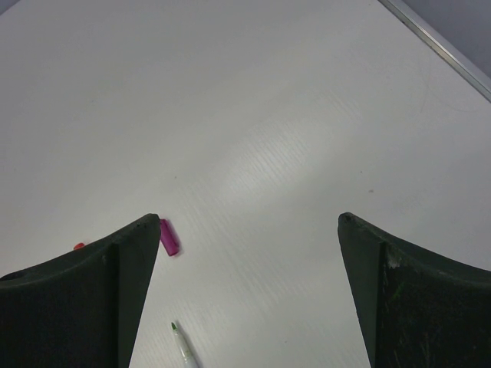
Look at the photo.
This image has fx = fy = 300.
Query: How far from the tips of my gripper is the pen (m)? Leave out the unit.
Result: 0.197
